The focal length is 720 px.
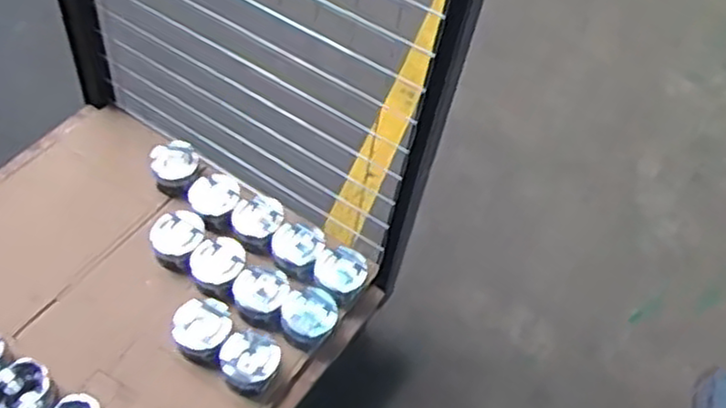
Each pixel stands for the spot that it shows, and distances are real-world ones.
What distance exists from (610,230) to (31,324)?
1157 millimetres

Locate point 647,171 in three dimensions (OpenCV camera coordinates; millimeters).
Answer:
(649, -75, 1662)

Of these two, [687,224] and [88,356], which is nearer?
[88,356]

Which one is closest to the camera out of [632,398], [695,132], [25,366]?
[25,366]

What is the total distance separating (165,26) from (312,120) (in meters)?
0.382

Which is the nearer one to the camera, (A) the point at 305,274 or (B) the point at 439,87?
(B) the point at 439,87

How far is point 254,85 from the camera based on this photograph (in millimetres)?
1504

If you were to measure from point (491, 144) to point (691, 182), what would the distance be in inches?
18.41

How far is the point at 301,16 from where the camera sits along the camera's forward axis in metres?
0.970

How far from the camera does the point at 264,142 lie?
1578 millimetres

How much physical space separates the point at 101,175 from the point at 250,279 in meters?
0.367

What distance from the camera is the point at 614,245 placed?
61.25 inches

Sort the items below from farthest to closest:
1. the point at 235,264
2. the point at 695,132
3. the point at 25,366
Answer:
1. the point at 695,132
2. the point at 235,264
3. the point at 25,366

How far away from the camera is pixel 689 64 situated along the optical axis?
6.354 ft

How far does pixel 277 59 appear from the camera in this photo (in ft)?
4.888

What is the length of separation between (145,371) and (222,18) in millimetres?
675

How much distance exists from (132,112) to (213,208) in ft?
1.170

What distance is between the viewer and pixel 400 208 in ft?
3.477

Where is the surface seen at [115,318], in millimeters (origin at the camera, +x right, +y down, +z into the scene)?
(-386, 178, 1116)

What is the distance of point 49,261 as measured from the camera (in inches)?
46.05

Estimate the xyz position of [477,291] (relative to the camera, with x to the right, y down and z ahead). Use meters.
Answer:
(0.232, 0.178, 1.466)

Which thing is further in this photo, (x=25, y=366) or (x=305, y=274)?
(x=305, y=274)

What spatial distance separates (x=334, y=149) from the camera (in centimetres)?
161.0
